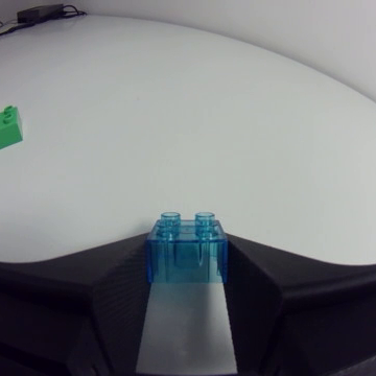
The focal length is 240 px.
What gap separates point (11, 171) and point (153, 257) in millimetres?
131

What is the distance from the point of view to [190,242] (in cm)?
10.1

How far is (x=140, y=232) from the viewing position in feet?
0.43

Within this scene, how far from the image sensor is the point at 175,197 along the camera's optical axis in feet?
0.49

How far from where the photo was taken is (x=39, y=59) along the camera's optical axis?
0.29 m

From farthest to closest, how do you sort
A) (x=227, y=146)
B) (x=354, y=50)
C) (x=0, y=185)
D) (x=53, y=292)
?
(x=354, y=50) → (x=227, y=146) → (x=0, y=185) → (x=53, y=292)

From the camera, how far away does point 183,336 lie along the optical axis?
9.6 centimetres

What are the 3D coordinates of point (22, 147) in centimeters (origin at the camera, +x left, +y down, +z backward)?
(13.7, -3.1, -16.0)

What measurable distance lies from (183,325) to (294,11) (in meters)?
0.59

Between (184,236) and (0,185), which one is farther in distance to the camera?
(0,185)

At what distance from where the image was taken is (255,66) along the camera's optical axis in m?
0.35

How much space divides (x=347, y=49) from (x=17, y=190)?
61.6 centimetres

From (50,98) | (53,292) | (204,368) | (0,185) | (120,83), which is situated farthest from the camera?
(120,83)

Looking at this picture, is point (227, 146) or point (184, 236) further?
point (227, 146)

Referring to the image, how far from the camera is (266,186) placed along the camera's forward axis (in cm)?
16.7

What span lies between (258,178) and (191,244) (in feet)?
0.30

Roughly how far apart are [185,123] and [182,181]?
0.07 m

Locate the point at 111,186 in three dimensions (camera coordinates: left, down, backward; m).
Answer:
(0.049, -0.001, -0.149)

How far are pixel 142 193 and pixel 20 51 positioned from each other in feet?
1.50

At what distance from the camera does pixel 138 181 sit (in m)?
0.15

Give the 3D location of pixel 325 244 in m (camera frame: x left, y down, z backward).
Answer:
(-0.092, 0.040, -0.138)

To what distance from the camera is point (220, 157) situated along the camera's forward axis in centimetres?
18.1

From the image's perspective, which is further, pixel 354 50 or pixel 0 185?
pixel 354 50
